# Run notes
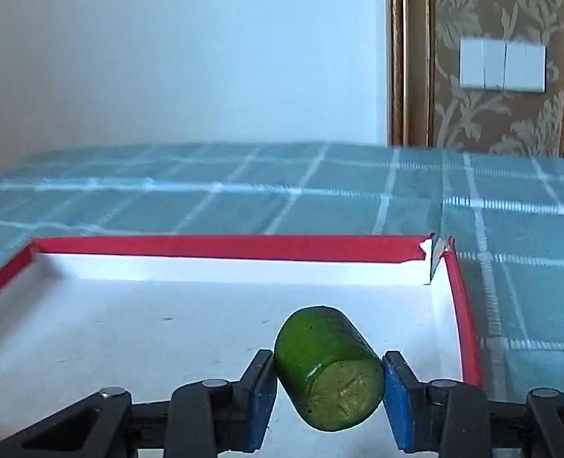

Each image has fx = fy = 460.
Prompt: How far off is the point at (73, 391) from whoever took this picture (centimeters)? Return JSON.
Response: {"value_cm": 23.6}

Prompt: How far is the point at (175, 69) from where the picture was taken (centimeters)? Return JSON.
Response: {"value_cm": 84.9}

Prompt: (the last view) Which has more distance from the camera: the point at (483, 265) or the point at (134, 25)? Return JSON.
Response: {"value": "point at (134, 25)"}

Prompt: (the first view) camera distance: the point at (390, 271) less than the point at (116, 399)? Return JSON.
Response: {"value": false}

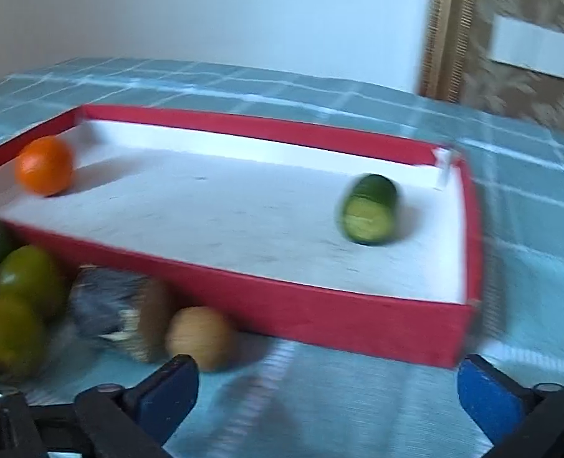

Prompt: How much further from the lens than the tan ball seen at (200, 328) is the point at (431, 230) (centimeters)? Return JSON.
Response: {"value_cm": 11.0}

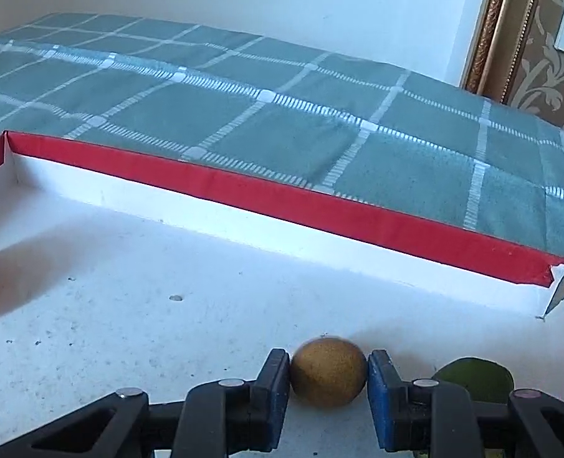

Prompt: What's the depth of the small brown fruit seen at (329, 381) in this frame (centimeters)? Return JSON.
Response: {"value_cm": 12.9}

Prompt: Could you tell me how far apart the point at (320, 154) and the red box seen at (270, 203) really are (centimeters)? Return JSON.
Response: {"value_cm": 11.1}

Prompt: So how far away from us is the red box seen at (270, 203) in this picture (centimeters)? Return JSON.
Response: {"value_cm": 21.5}

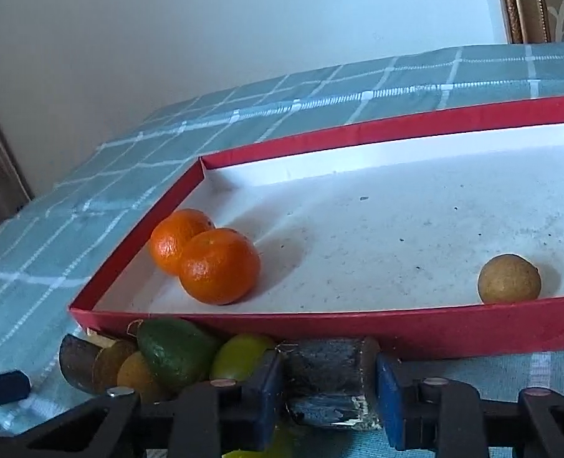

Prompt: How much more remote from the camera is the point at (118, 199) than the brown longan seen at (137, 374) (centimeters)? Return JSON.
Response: {"value_cm": 27.4}

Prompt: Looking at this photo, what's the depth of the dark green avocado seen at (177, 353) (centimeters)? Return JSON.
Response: {"value_cm": 18.2}

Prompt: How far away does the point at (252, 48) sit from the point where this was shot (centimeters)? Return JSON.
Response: {"value_cm": 89.6}

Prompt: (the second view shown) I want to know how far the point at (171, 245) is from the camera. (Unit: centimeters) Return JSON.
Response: {"value_cm": 25.4}

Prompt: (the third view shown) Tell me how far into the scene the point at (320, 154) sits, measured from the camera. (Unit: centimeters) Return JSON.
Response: {"value_cm": 31.4}

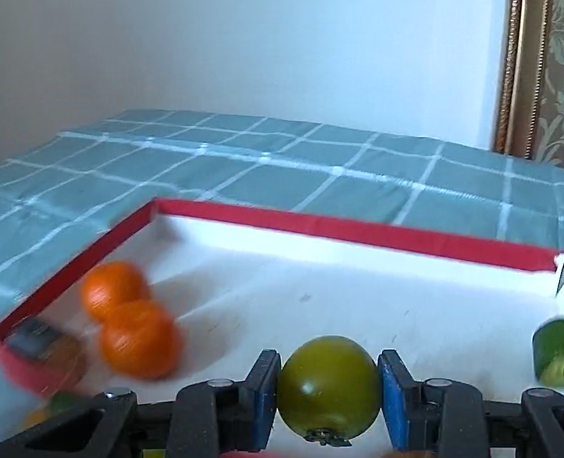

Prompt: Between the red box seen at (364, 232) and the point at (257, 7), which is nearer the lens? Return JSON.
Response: {"value": "red box seen at (364, 232)"}

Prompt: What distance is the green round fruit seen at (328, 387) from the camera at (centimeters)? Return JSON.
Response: {"value_cm": 11.9}

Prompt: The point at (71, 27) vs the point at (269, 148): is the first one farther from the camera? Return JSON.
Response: {"value": true}

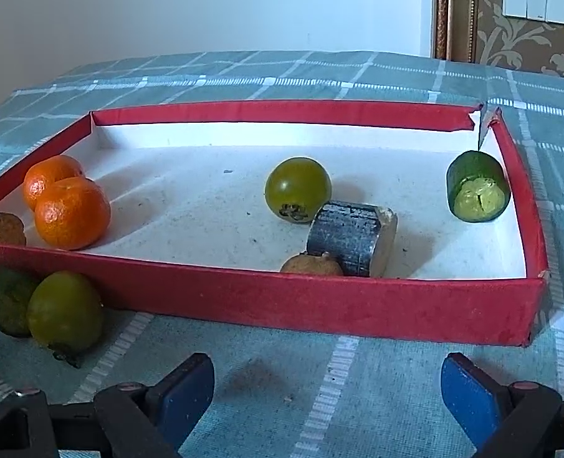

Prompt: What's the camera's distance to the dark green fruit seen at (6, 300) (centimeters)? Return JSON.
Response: {"value_cm": 18.1}

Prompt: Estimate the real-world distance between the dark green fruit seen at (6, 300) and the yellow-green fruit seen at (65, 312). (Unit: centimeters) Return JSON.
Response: {"value_cm": 3.9}

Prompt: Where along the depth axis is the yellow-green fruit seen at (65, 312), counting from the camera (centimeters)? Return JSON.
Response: {"value_cm": 17.1}

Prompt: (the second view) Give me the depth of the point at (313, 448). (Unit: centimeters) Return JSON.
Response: {"value_cm": 14.8}

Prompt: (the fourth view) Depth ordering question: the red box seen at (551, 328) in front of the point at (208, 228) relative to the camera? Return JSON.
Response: {"value": true}

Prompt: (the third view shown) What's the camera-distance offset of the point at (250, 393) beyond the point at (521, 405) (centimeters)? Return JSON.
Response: {"value_cm": 2.2}

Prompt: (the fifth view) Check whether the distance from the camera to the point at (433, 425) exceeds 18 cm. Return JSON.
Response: {"value": false}

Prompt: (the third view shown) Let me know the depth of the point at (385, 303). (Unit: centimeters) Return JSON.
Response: {"value_cm": 20.1}

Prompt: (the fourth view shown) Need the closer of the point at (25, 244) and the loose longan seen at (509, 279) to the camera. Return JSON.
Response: {"value": "loose longan seen at (509, 279)"}

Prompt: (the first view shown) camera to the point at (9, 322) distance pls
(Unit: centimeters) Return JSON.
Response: {"value_cm": 29.8}

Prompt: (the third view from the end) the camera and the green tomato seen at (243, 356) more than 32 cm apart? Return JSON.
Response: {"value": false}

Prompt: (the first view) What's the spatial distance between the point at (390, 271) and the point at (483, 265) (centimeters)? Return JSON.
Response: {"value_cm": 7.9}

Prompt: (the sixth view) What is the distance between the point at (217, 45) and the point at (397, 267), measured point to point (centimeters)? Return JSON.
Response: {"value_cm": 80.2}

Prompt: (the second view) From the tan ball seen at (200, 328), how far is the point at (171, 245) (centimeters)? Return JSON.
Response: {"value_cm": 9.3}

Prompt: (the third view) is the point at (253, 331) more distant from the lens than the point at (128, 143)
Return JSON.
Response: {"value": false}

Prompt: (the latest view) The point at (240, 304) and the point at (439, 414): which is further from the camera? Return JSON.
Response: {"value": "point at (240, 304)"}

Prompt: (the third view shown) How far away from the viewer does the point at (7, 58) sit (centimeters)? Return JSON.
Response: {"value_cm": 44.0}

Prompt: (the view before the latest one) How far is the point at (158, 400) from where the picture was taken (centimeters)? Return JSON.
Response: {"value_cm": 21.9}

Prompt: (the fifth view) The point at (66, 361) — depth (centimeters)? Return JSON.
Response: {"value_cm": 20.8}

